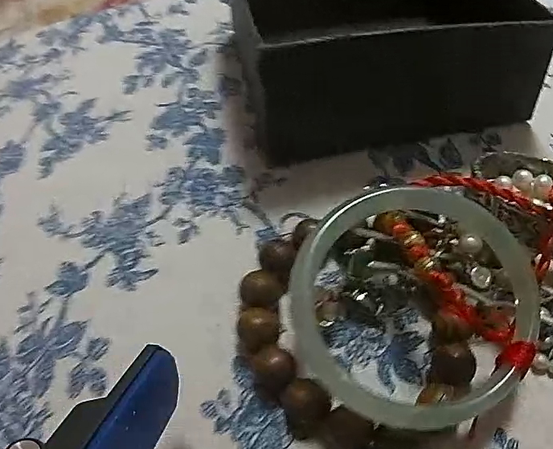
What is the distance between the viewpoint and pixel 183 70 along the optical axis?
0.259m

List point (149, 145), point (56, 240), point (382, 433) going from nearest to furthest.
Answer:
point (382, 433), point (56, 240), point (149, 145)

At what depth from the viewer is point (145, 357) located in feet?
0.355

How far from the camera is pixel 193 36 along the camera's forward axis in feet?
0.931

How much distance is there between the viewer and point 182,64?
26.4cm

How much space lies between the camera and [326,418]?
13.0cm

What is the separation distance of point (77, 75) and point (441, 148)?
0.209 metres

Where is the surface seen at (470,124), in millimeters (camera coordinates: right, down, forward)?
(86, -45, 205)

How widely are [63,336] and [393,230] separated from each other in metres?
0.119

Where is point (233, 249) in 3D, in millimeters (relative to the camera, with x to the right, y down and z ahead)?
(-16, 9, 179)

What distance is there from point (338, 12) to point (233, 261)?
0.578ft

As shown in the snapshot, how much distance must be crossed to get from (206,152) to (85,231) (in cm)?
6.3

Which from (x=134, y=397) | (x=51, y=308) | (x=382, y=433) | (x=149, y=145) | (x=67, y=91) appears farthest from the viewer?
(x=67, y=91)

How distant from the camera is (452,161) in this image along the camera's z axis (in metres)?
0.199

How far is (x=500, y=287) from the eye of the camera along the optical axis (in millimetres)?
136

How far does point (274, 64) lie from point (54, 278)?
0.375ft

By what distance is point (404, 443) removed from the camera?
0.126 meters

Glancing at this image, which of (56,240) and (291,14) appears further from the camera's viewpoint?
(291,14)

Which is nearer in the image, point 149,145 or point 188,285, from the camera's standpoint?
point 188,285

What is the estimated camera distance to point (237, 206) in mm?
192

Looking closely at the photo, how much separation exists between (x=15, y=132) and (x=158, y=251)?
0.423 ft

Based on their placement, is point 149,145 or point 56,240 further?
point 149,145

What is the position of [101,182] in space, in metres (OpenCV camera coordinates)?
(-0.078, -0.017, 0.208)
